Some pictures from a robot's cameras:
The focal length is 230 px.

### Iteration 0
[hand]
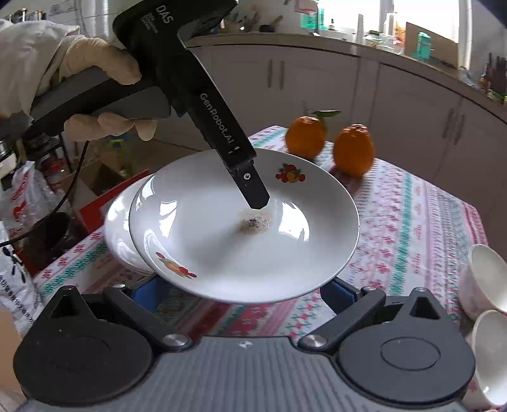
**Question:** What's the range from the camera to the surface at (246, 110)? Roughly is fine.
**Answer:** Somewhere near 1152 mm.

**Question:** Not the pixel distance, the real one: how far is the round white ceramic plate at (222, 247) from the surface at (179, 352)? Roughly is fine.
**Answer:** Roughly 108 mm in a straight line.

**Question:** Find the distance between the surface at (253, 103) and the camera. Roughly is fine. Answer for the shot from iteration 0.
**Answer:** Looks like 1109 mm.


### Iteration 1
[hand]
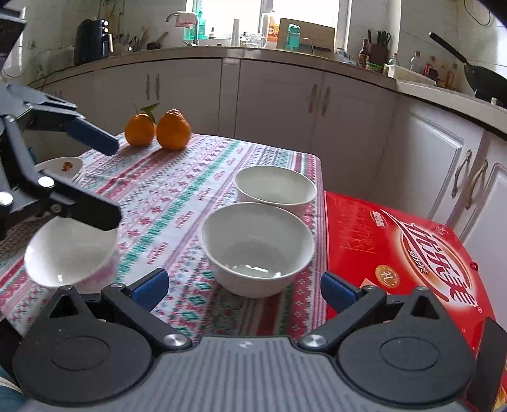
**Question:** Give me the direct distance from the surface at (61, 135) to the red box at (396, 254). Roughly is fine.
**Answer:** Close to 2006 mm.

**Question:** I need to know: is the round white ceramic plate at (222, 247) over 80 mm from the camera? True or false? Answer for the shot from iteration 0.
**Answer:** True

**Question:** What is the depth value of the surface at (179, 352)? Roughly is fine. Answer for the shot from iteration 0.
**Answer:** 52 mm, roughly.

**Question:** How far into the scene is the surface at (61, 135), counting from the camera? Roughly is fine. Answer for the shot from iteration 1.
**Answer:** 1294 mm.

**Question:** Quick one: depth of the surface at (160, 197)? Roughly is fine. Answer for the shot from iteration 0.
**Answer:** Approximately 170 mm.

